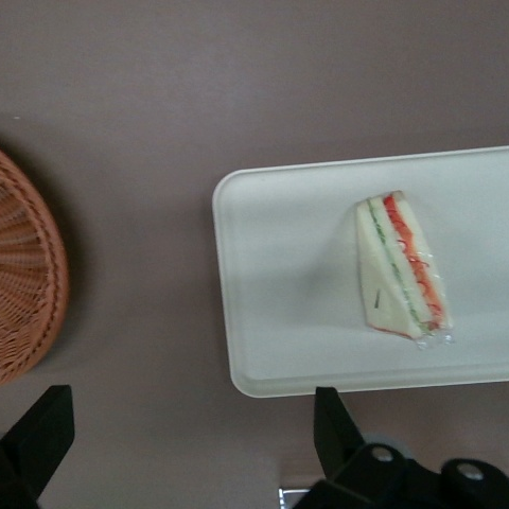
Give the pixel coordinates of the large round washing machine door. Not in view.
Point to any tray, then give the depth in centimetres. [279, 286], 45.2 centimetres
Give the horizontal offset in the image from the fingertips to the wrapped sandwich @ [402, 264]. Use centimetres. Right: 17.2 centimetres.
